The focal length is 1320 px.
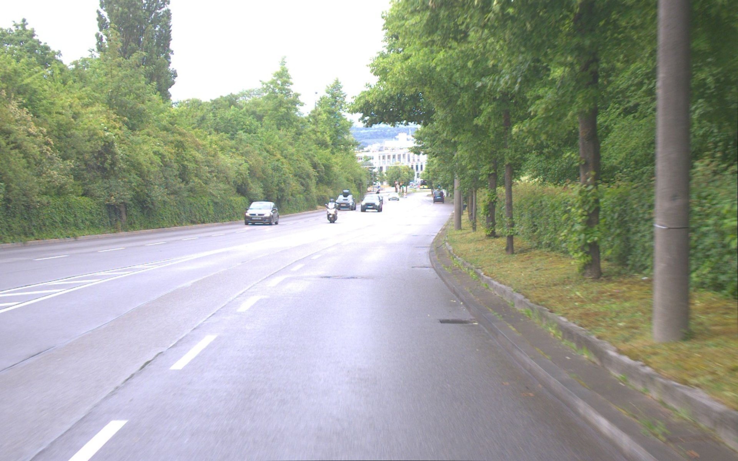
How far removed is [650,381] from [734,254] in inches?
156

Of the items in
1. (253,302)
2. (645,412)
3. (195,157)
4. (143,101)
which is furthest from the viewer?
(195,157)

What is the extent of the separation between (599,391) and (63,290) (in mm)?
14060

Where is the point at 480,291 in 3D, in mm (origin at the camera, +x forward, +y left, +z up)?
(20937, -1814, -1035)

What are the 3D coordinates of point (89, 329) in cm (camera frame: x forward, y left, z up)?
(1600, 336, -125)

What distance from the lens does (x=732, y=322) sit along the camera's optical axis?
11748 mm

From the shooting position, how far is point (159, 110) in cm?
6672

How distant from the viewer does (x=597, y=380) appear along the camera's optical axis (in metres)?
10.4

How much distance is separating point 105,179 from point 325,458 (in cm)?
4785

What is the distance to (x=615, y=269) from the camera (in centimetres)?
1902

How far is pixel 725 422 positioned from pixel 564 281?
1075 centimetres

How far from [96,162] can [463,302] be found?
115ft

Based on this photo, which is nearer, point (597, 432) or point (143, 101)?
point (597, 432)

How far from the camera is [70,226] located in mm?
47664

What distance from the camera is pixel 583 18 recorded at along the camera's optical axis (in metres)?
17.6

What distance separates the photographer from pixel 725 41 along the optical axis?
16.3m

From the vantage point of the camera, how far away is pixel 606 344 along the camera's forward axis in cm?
1152

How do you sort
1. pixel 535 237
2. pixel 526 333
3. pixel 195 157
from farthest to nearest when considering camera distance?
pixel 195 157, pixel 535 237, pixel 526 333

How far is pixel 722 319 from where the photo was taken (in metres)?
12.4

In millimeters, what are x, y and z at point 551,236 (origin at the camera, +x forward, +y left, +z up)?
(27817, -3901, -228)

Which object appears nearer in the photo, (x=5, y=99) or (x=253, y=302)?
(x=253, y=302)

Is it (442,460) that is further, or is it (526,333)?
(526,333)

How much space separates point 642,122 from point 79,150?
27310 mm
